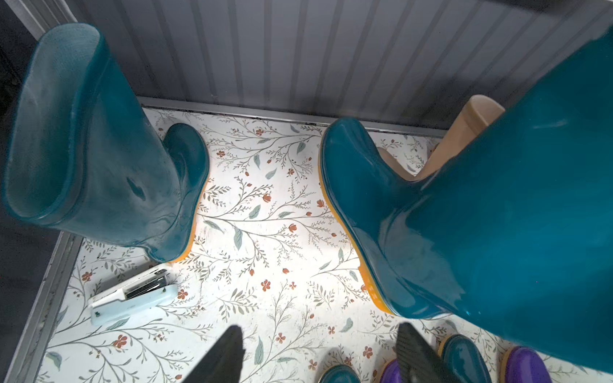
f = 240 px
Input: What is the distance between the spot at (103,344) and the spot at (267,25), measured point to point in cm?
Output: 51.4
Input: Is the distance from the camera to the spot at (225,47) greater than the distance to the spot at (265,322)? Yes or no?
Output: yes
Input: What's the distance to the spot at (103,344) from the camera position in cm?
Output: 34.6
Input: does the camera sit more than 30cm from the spot at (442,337)
Yes or no?
Output: yes
Input: Give me the depth of the spot at (523,44). Answer in cm.
Output: 45.1
Input: what is distance between the spot at (225,47) and the spot at (442,337)
Answer in cm.
Output: 62.2
